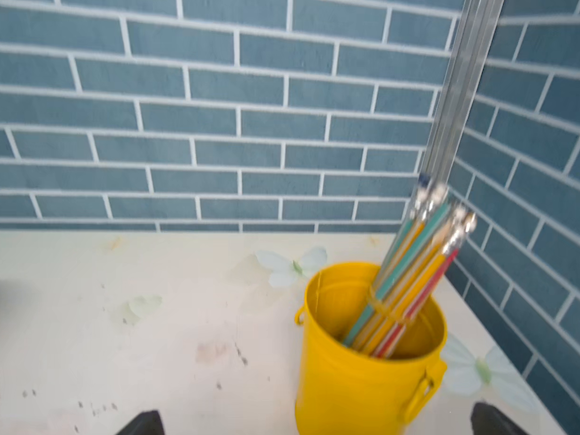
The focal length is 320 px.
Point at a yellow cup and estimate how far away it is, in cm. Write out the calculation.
Position in the image: (362, 397)
Edge pixels: (301, 367), (446, 367)
Apparent span = 446 - 301 = 145 px
Actual span ≈ 9.2 cm
Depth = focal length × actual span / apparent span = 320 × 9.2 / 145 = 20.3 cm
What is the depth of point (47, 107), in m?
0.401
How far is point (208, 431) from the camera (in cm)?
24.3
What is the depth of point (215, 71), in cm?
40.9
